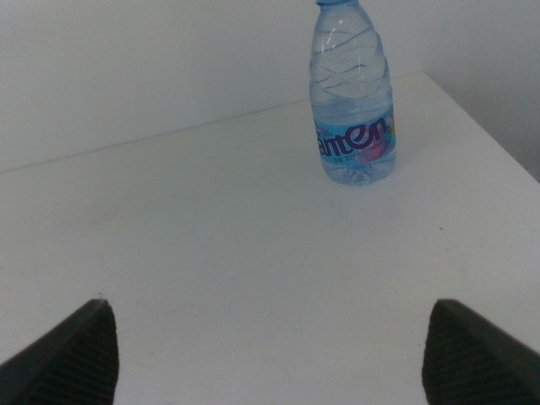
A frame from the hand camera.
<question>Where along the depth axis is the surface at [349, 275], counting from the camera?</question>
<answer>Approximately 35.3 centimeters.</answer>
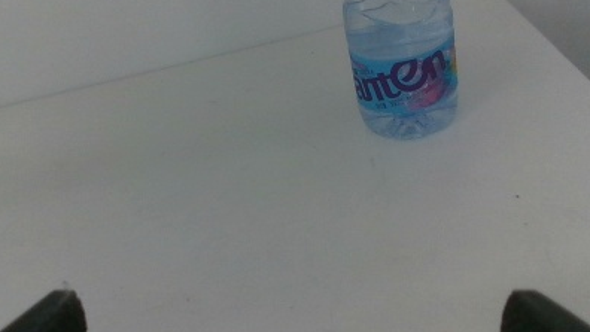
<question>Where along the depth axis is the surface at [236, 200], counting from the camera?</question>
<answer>Approximately 42.5 centimeters.</answer>
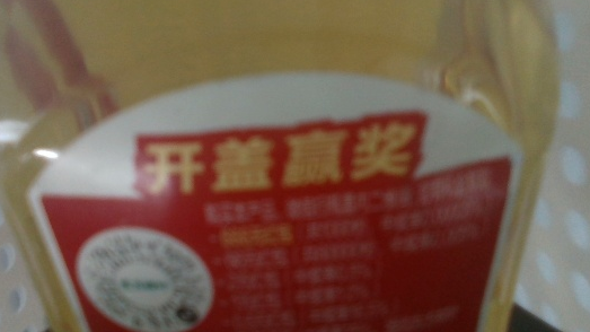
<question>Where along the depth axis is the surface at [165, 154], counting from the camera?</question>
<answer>Approximately 9.0 centimeters.</answer>
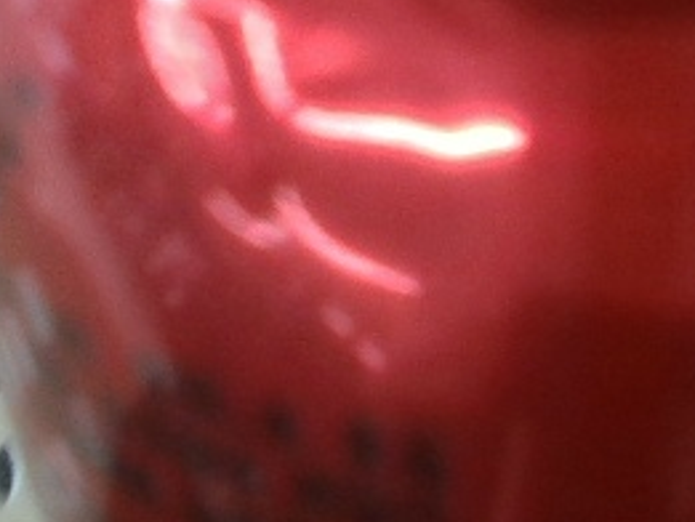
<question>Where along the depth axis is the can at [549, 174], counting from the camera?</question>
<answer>Approximately 19.3 centimeters.</answer>
